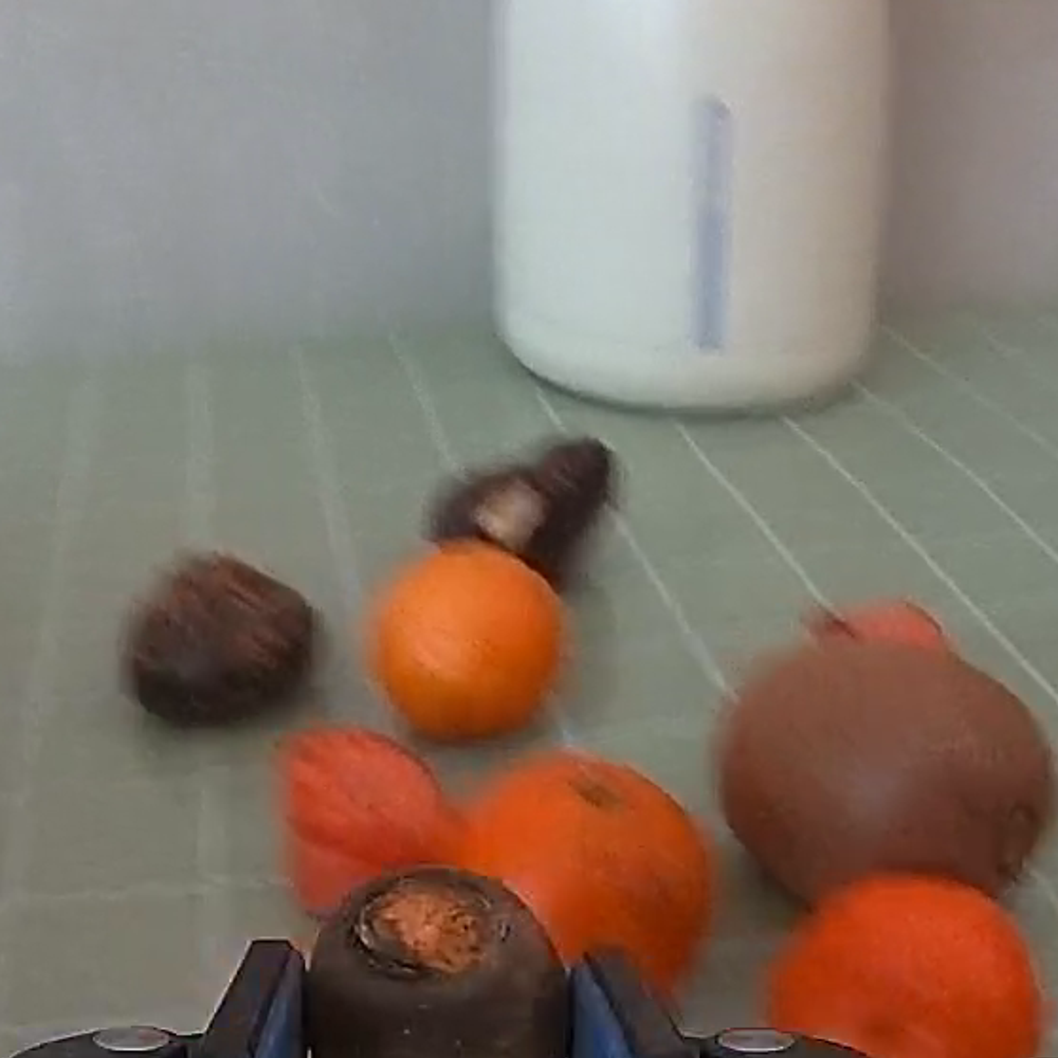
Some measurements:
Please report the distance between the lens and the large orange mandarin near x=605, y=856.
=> That's 7.7 in.
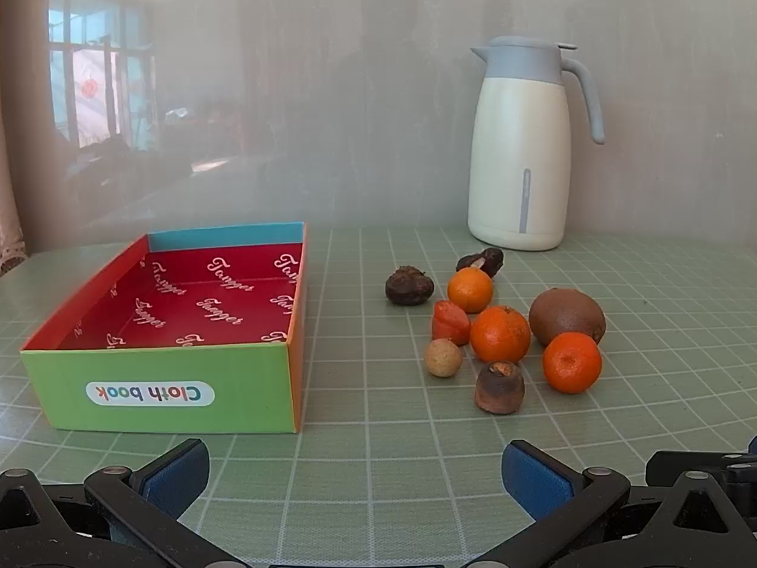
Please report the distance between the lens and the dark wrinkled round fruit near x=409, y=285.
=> That's 14.2 in.
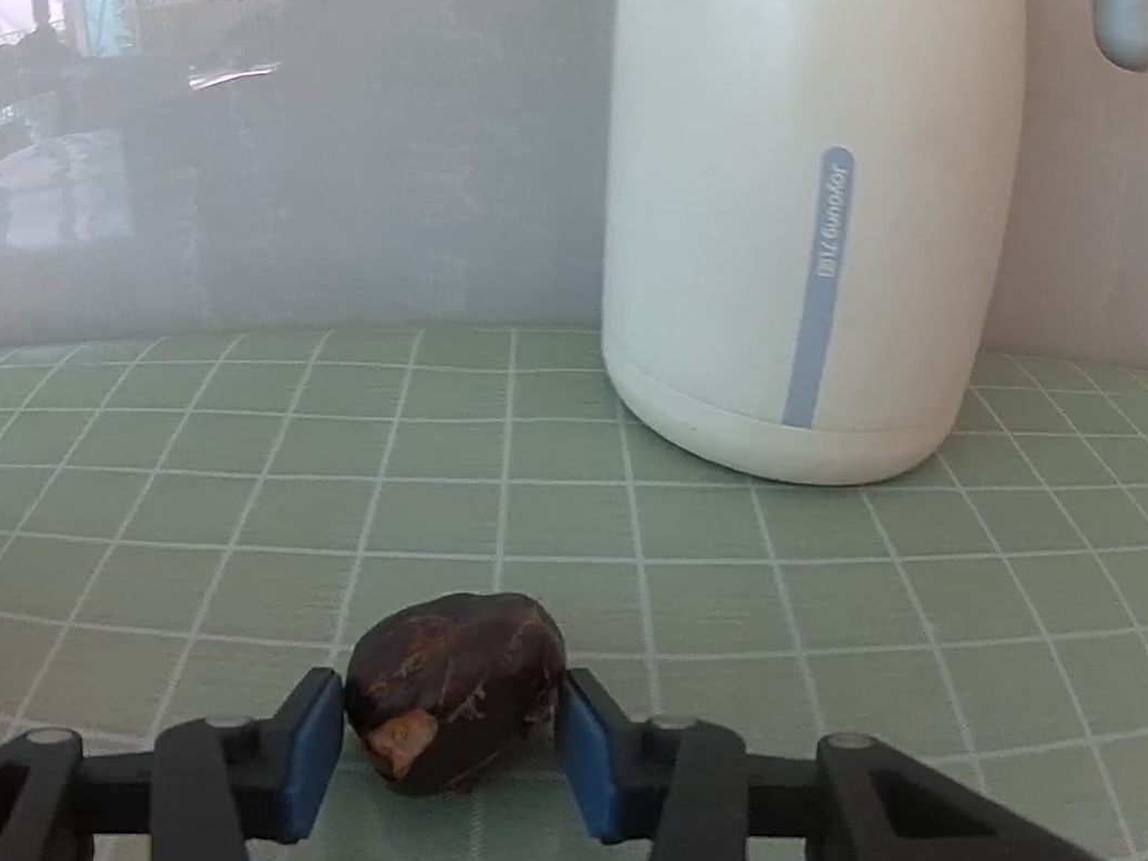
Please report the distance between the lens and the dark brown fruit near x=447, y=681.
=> That's 4.8 in.
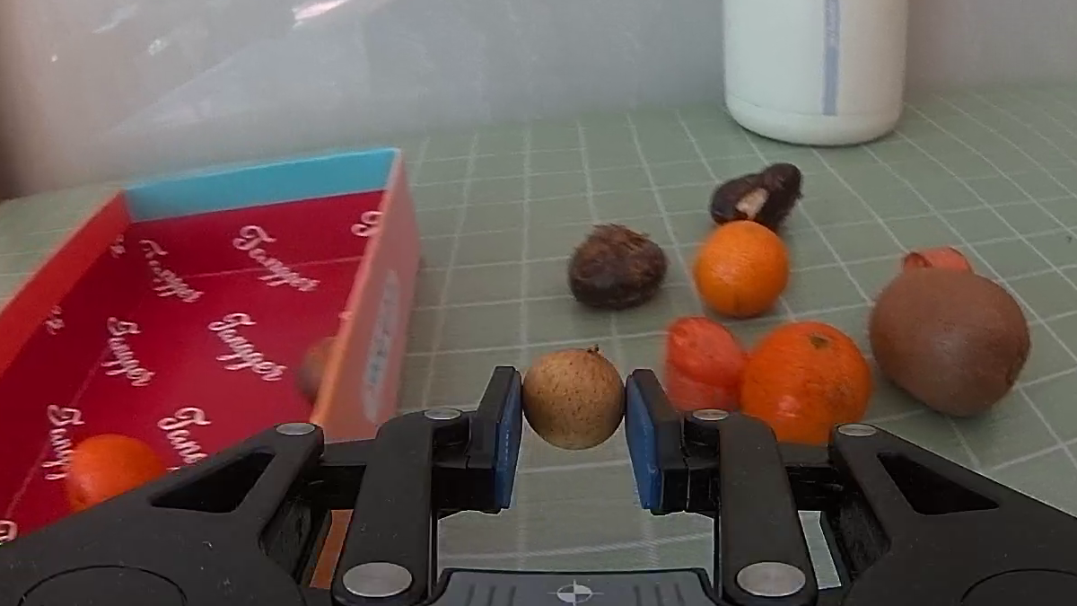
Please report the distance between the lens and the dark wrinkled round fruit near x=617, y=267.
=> That's 10.3 in.
